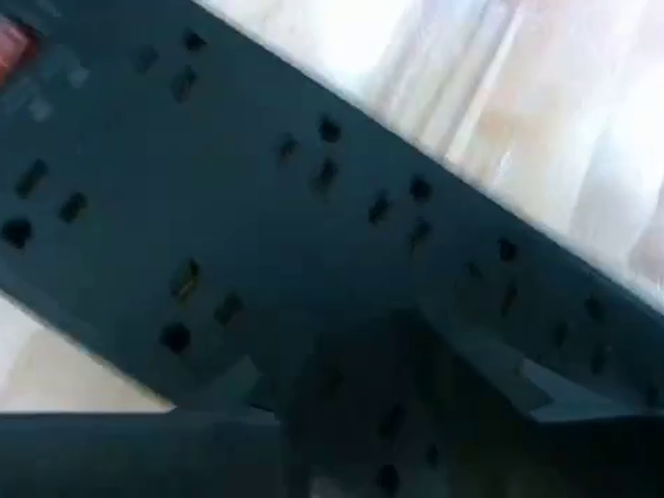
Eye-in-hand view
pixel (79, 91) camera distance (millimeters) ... 116
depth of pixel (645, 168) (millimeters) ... 167
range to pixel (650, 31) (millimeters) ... 180
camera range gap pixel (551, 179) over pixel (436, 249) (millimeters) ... 36
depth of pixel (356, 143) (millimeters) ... 129
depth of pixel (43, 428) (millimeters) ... 36
